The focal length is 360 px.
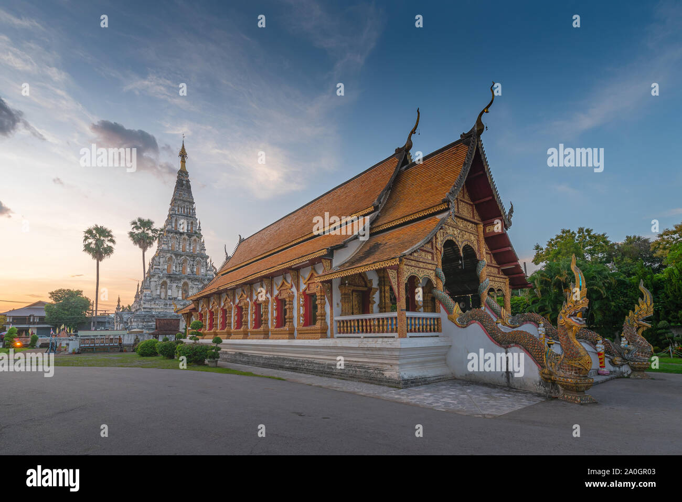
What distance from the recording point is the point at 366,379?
10.1 meters

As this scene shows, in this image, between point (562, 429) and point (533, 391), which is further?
point (533, 391)

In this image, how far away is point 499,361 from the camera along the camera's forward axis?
363 inches

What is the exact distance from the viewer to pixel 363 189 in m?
15.3

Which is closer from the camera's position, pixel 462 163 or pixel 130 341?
pixel 462 163

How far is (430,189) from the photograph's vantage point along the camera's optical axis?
12086 mm

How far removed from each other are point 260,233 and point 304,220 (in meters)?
6.88

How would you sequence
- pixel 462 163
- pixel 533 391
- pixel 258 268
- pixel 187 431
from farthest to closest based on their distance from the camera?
pixel 258 268 > pixel 462 163 > pixel 533 391 > pixel 187 431

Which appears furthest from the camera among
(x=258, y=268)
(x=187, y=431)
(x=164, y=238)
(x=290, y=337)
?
(x=164, y=238)

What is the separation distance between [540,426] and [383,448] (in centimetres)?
282

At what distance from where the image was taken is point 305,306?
44.7 ft

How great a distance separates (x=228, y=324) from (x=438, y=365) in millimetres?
13036

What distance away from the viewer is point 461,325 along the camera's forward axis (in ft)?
34.4

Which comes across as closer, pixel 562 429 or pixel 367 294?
pixel 562 429

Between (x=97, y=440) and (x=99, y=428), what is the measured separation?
2.10 feet

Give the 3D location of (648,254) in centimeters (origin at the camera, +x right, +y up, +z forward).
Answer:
(2862, -37, 3375)

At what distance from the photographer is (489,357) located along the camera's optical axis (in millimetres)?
9492

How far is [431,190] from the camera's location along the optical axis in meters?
12.0

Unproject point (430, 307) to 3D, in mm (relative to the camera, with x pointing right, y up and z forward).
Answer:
(3444, -2159, 13891)

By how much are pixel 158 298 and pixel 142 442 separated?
5165 cm

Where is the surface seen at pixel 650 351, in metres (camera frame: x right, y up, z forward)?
(9.56, -3.11, 11.22)

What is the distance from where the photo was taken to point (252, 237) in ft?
84.2

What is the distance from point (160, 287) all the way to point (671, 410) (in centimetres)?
5495
